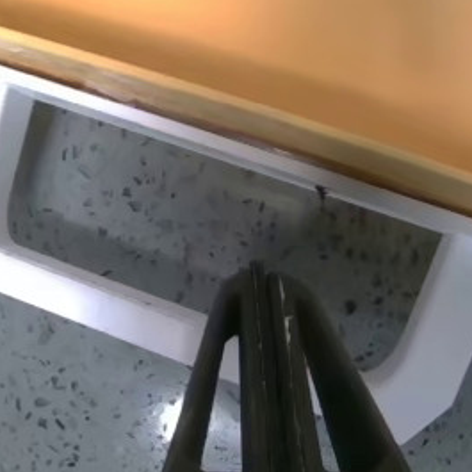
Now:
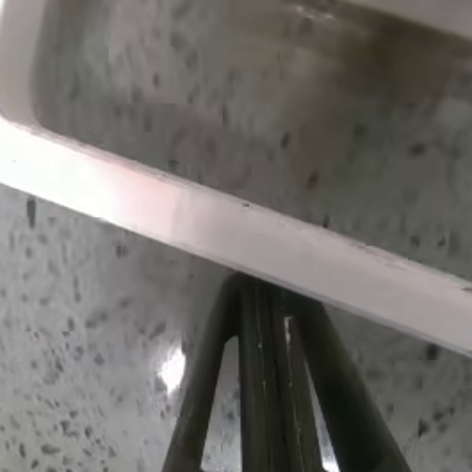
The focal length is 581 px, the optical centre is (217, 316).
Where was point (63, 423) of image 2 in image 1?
[53, 378]
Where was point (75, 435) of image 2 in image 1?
[63, 389]
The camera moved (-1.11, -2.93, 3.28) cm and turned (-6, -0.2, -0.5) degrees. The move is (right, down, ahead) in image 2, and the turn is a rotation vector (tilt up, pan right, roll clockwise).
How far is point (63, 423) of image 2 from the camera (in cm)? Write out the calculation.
Same point in image 1: (53, 378)
Lens distortion: small
With the camera's turn undone = (53, 378) rotated by (6, 0.2, 0.5) degrees = (56, 315)
Shift in y = 315 - 423 = -108 px
Pixels from centre = 315 - 316 = -1 px
Depth = (focal length * move down - pixels from centre * move ahead) / shift = (581 * (-2.93) - (-1) * 3.28) / (-108) = (-1702.33 - (-3.28)) / (-108) = -1699.05 / (-108) = 15.7 cm
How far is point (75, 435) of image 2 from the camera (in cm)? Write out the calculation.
Same point in image 1: (63, 389)
Lens distortion: small
With the camera's turn undone = (63, 389) rotated by (6, 0.2, 0.5) degrees = (66, 326)
Shift in y = 326 - 435 = -109 px
Pixels from centre = 326 - 316 = 10 px
Depth = (focal length * move down - pixels from centre * move ahead) / shift = (581 * (-2.93) - 10 * 3.28) / (-109) = (-1702.33 - 32.8) / (-109) = -1735.13 / (-109) = 15.9 cm
